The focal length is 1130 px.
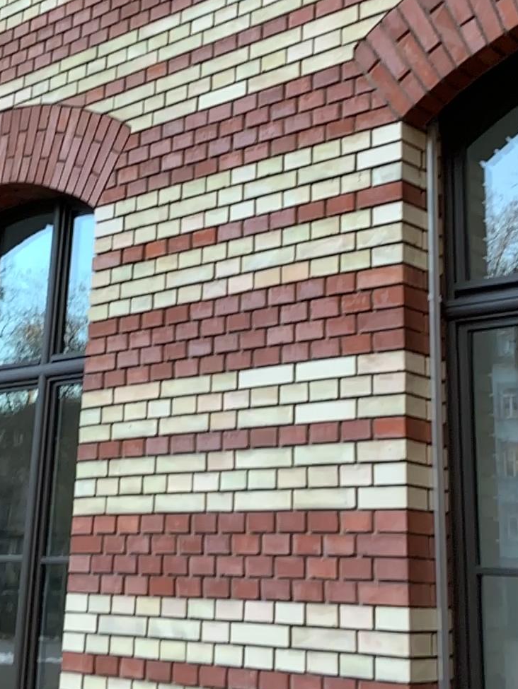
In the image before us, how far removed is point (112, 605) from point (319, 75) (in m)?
2.08

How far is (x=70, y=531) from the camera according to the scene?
14.6ft

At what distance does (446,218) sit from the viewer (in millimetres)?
4095

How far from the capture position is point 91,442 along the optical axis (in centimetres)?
444

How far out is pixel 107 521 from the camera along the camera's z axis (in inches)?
170

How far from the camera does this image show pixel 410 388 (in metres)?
3.59

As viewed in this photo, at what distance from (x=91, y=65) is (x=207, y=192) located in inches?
40.7

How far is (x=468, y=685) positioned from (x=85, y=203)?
2.38 m

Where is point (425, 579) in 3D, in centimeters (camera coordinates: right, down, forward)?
(50, 70, 347)

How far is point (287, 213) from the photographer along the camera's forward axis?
13.0 feet

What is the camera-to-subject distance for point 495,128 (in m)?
3.87

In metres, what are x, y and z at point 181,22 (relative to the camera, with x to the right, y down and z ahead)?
(-0.32, -1.32, 4.53)

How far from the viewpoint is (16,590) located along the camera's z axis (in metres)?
4.91

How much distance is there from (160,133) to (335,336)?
126 centimetres

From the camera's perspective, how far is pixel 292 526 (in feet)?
12.3

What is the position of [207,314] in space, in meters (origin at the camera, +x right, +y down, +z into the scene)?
(-0.19, -0.11, 4.13)
